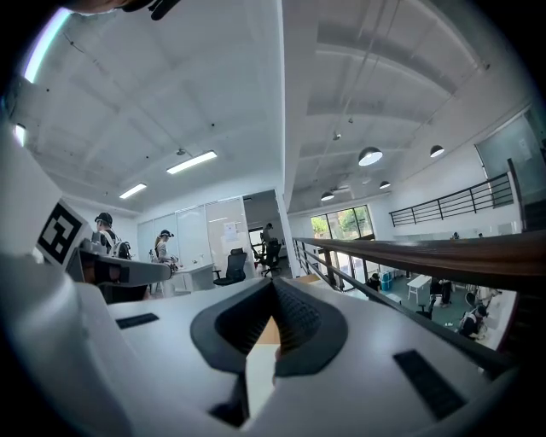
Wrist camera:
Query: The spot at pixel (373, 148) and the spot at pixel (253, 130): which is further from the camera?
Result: spot at pixel (253, 130)
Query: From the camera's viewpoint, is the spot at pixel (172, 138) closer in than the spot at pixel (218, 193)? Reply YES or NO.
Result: YES.
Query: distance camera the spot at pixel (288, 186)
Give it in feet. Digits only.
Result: 9.1
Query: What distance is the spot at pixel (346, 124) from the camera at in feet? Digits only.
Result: 9.1
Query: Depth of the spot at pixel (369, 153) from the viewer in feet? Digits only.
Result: 6.2
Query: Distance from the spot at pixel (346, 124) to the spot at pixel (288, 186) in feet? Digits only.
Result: 8.2
